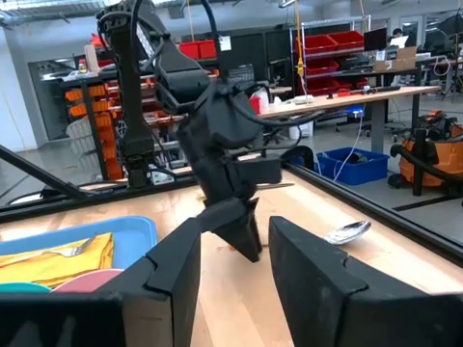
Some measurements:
Please give the horizontal and the vertical move that line up the jaws with the metal spoon at x=346, y=231. (Unit: millimeters) Number only. Use signs: + is right and down.
[188, 169]
Along the tool's pointing axis, how far past the tip is the metal spoon at x=346, y=231, in millimeters? Number only.
281
